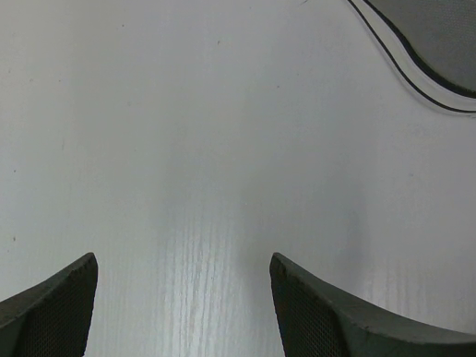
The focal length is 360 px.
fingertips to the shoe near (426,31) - 0.18 metres
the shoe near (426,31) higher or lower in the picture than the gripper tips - higher
